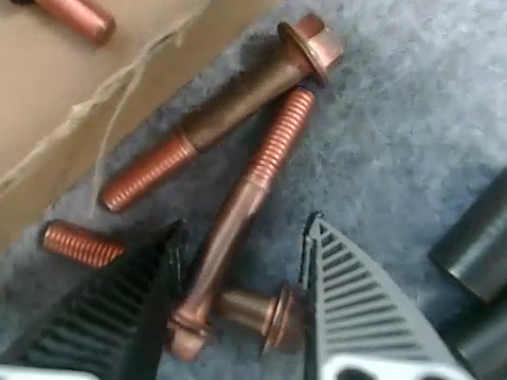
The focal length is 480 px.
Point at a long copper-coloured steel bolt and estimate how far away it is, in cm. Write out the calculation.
Position in the image: (188, 323)
Endpoints: (176, 356), (298, 88)
Size in pixels = √((298 - 176)² + (356 - 88)²) = 294 px
Physical size ≈ 7.6 cm
Depth = focal length · physical size / size in pixels = 480 · 7.6 / 294 = 12.4 cm
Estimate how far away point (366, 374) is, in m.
0.075
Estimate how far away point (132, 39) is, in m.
0.141
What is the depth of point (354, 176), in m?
0.134
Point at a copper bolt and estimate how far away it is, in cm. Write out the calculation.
Position in the image: (275, 317)
Endpoints: (256, 291), (264, 353)
Size in pixels = √((264 - 256)² + (353 - 291)²) = 63 px
Physical size ≈ 1.6 cm
Depth = focal length · physical size / size in pixels = 480 · 1.6 / 63 = 12.2 cm
